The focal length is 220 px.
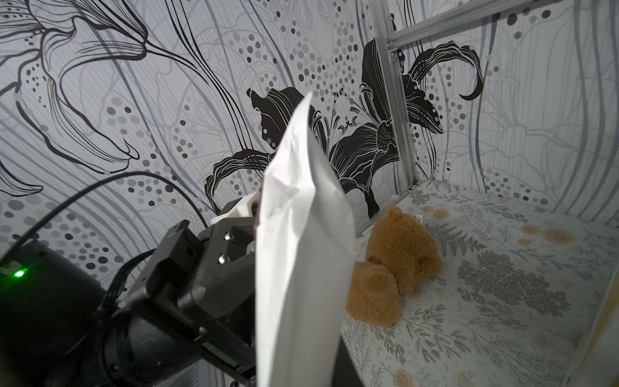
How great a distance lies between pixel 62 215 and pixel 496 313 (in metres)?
0.820

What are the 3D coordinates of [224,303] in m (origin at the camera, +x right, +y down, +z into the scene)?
(-0.043, 0.054, 0.115)

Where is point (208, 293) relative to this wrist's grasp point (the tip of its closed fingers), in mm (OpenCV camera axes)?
(-50, -3, 14)

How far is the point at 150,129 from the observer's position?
434 mm

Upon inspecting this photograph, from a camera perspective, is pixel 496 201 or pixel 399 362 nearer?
pixel 399 362

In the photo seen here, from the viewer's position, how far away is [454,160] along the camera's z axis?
0.634 m

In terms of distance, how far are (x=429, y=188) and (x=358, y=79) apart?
1.285 ft

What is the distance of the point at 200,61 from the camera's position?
439 mm

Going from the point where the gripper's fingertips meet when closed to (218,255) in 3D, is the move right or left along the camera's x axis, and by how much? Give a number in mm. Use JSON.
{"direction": "left", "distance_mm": 55}

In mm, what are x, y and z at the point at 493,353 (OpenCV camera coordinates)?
(301, 239, 347)

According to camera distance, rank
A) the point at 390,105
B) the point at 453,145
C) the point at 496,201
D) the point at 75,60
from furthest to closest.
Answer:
1. the point at 390,105
2. the point at 453,145
3. the point at 496,201
4. the point at 75,60

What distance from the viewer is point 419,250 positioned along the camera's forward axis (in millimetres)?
442

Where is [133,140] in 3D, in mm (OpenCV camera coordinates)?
(-341, -98, 427)

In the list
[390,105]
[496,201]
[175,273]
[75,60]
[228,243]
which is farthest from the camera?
[390,105]

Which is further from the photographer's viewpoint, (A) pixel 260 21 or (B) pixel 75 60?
(A) pixel 260 21

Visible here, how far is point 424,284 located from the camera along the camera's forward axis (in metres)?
0.475

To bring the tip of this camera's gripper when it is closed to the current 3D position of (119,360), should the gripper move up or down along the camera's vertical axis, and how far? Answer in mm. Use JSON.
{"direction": "down", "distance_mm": 45}

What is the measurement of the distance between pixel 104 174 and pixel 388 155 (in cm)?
75.1

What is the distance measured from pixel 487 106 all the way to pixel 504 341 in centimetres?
44.4

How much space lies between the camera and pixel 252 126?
1.702 feet

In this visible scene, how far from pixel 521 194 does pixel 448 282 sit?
292 mm

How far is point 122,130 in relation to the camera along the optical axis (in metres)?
0.415

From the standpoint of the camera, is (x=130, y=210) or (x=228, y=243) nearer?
(x=228, y=243)

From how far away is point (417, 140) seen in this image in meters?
0.703

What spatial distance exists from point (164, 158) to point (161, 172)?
30 millimetres

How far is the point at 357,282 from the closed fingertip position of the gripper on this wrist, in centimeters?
36.5

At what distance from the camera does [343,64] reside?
579mm
